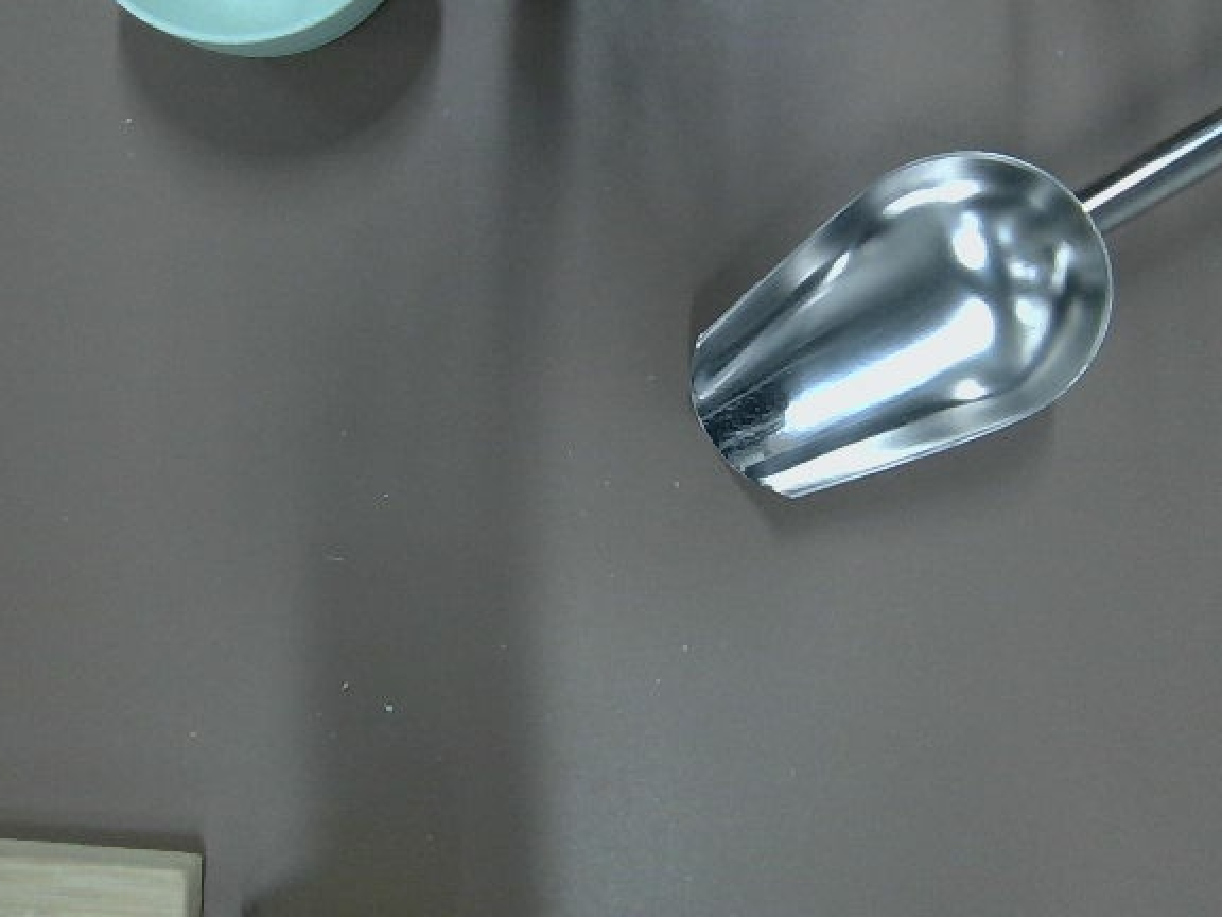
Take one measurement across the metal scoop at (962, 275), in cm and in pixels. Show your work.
Real size ≈ 10.1 cm
Edges: (921, 161), (1017, 424)
Apparent size = √((1017 − 921)² + (424 − 161)²) = 280 px
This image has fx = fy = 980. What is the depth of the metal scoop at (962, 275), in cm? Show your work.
Depth = focal length × real size / apparent size = 980 × 10.1 / 280 = 35.4 cm
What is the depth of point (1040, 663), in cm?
37.2
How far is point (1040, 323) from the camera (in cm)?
35.0
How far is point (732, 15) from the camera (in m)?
0.395
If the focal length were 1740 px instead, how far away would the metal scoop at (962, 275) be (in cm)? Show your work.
Depth = focal length × real size / apparent size = 1740 × 10.1 / 280 = 62.8 cm
